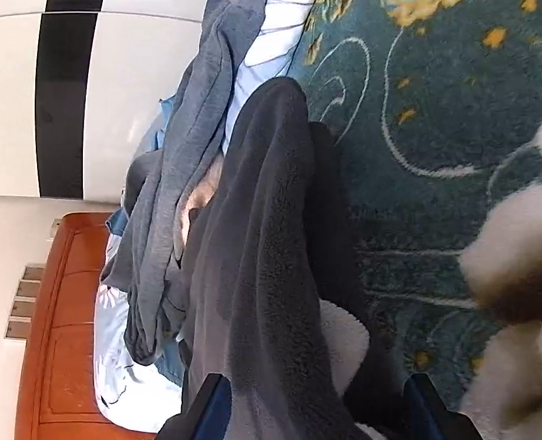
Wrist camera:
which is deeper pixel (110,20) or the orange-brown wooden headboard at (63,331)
Pixel (110,20) lies farther out.

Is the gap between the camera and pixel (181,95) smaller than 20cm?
nope

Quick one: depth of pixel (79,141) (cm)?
The depth is 170cm.

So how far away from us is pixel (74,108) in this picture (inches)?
Depth: 62in.

